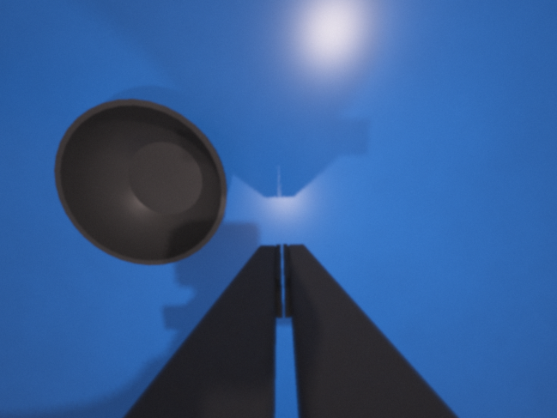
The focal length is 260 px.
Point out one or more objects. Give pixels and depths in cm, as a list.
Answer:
- bowl (141,182): 16.9 cm

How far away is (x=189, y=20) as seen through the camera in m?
0.147

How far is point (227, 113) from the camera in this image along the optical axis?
0.527 feet

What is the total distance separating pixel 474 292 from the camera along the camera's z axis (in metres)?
0.194

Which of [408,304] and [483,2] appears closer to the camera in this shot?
[483,2]

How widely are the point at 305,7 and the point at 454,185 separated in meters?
0.145

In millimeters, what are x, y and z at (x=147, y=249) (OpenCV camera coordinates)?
(-78, 24, 161)

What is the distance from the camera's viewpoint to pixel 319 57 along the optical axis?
0.496 ft

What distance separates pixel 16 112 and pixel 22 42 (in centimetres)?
4.0

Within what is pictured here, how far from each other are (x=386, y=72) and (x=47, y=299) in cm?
28.0

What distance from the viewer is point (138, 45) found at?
0.151 m

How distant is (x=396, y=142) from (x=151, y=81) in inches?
6.09

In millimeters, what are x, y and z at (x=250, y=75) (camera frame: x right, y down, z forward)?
(-16, -80, 154)

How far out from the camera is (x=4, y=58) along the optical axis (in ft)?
0.505

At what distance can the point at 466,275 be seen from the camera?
19.0 centimetres

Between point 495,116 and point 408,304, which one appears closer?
point 495,116

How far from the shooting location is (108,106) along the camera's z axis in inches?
5.10
